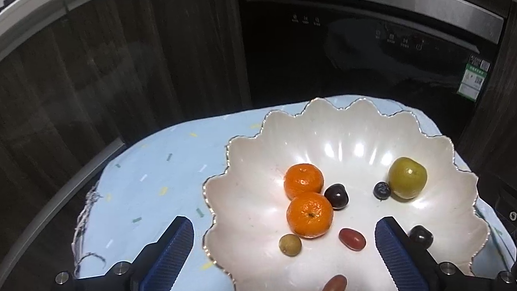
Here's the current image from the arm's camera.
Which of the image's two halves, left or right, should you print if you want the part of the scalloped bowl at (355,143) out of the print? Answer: Left.
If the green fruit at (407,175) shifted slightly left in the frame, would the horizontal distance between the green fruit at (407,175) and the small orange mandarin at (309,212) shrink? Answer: Yes.
